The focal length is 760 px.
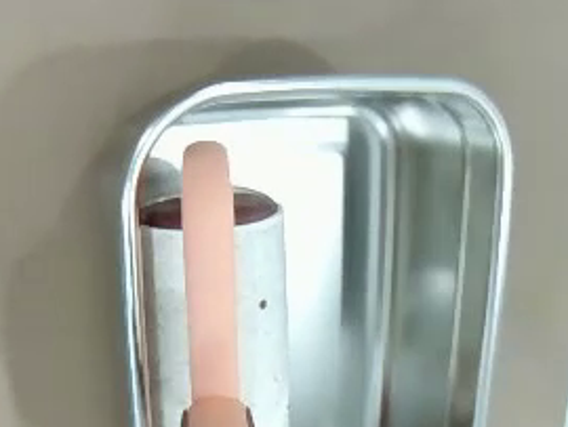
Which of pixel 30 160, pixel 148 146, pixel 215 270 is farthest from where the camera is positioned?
pixel 30 160

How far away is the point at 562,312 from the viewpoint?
0.35 meters

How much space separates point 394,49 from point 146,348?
0.15 metres

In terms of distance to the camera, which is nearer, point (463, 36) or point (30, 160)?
point (30, 160)

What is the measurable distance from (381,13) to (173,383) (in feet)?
0.52

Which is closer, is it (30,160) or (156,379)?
(156,379)

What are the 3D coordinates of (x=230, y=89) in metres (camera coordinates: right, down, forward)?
(-0.013, -0.031, 0.190)

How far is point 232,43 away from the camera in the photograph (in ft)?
0.82

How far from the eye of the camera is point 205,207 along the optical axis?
6.22 inches

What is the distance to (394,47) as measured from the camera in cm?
28.0

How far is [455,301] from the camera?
264mm

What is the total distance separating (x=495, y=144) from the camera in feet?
0.77

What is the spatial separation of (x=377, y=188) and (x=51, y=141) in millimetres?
119

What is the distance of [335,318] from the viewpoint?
29.0 cm

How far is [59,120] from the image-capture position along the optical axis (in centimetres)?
22.8

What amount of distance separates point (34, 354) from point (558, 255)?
0.780 ft

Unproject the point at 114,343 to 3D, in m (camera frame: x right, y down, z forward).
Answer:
(-0.057, 0.043, 0.250)

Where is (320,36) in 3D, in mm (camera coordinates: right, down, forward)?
(13, -62, 265)

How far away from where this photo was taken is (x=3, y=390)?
0.23 m

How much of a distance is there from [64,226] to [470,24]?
174 millimetres

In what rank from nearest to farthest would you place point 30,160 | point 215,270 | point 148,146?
point 215,270 < point 148,146 < point 30,160

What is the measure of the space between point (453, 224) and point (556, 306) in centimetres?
12.3

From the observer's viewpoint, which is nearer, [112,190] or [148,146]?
[148,146]
